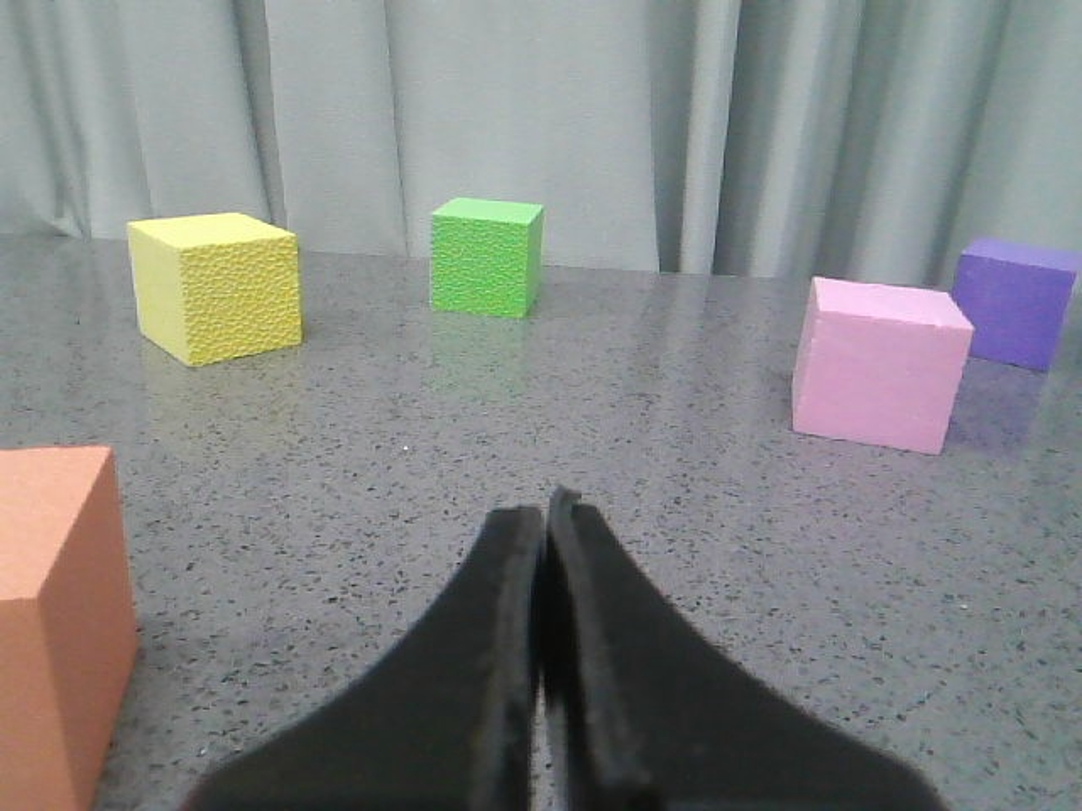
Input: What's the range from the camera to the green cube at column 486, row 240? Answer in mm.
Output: About 497 millimetres
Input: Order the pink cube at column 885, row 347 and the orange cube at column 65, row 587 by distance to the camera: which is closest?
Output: The orange cube
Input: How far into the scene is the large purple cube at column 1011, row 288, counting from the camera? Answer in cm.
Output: About 47.9 centimetres
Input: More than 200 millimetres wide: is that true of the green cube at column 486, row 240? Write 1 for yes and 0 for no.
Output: 0
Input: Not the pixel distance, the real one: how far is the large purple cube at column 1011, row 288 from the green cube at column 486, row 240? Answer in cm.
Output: About 30.5 centimetres
